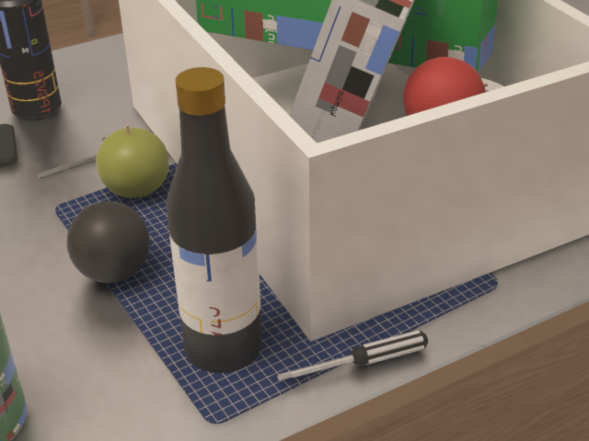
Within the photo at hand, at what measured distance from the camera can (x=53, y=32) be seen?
264.1 cm

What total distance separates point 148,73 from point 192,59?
0.148m

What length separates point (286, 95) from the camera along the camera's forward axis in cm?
101.0

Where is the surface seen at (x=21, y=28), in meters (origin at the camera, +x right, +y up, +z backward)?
(-0.267, 0.188, -0.921)

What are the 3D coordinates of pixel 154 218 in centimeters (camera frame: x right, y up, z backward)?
(-12.6, 0.2, -84.7)

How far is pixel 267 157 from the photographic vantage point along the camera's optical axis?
68.6cm

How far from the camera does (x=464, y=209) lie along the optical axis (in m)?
0.720

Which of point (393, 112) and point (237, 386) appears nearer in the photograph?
point (237, 386)

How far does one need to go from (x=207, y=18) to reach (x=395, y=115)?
21.8cm

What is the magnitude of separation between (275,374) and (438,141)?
208 millimetres

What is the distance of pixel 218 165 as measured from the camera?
23.69 inches

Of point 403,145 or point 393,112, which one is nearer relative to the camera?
point 403,145

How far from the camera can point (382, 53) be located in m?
0.709

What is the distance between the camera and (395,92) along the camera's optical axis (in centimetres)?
101.1

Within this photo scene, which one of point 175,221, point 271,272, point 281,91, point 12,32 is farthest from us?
point 281,91

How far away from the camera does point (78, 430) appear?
659mm

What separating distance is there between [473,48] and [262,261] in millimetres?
257
